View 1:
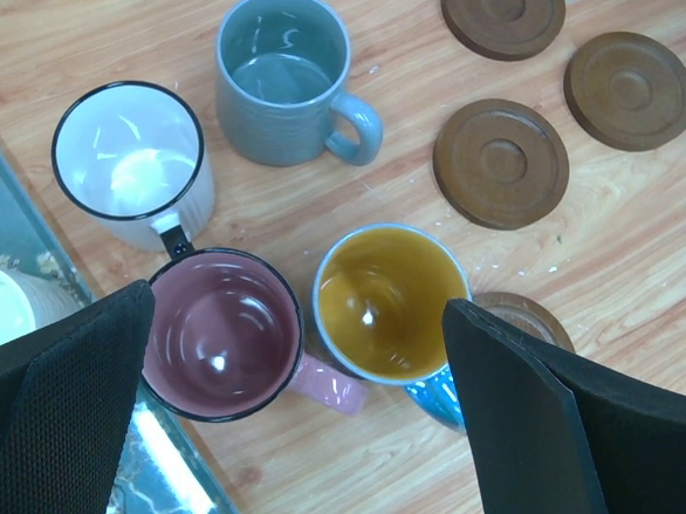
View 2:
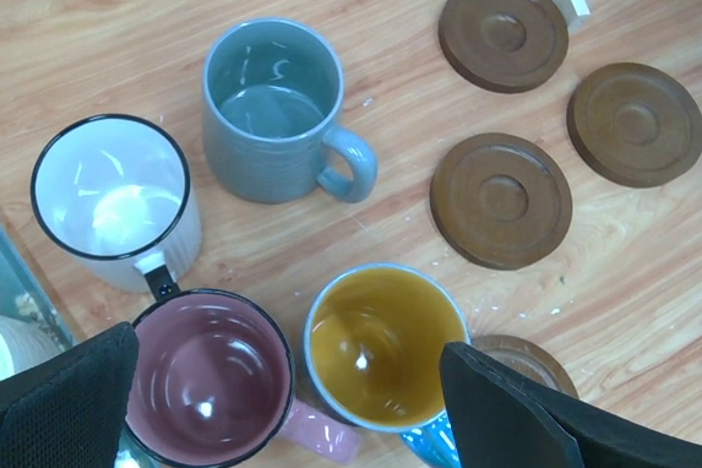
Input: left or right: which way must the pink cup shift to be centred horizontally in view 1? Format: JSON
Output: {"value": "right"}
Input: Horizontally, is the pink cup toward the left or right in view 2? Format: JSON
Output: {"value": "left"}
